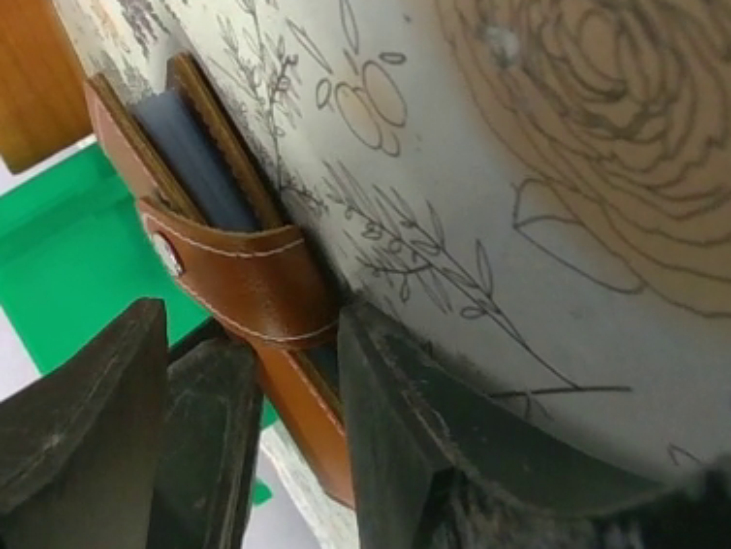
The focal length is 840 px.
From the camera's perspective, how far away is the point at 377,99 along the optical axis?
0.094 m

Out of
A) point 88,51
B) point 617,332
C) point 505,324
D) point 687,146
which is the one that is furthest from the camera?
point 88,51

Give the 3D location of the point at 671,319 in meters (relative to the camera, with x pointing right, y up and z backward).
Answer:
(0.024, -0.003, -0.069)

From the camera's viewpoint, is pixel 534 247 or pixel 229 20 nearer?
pixel 534 247

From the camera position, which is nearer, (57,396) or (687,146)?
(687,146)

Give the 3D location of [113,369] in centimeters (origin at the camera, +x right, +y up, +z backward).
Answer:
(-3.2, -1.2, -10.5)

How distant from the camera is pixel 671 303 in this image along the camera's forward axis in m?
0.068

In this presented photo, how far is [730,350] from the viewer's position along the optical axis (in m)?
0.065

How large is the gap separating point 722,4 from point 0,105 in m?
0.328

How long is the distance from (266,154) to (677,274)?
0.315 ft

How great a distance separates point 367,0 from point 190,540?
0.140 m

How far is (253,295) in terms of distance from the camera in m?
0.149

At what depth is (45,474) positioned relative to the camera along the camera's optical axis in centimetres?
7.1

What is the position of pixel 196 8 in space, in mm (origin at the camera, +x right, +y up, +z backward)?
(-28, 45, -136)

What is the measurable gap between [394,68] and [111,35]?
0.166 m

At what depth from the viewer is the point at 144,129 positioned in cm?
15.7

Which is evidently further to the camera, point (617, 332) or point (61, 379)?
point (61, 379)

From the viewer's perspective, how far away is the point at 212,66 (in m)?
0.147

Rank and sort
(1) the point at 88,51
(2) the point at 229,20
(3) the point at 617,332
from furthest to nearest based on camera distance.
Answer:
1. (1) the point at 88,51
2. (2) the point at 229,20
3. (3) the point at 617,332

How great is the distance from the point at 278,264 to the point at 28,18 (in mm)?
218

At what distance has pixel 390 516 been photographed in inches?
4.03

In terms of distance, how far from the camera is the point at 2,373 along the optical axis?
75.2 centimetres
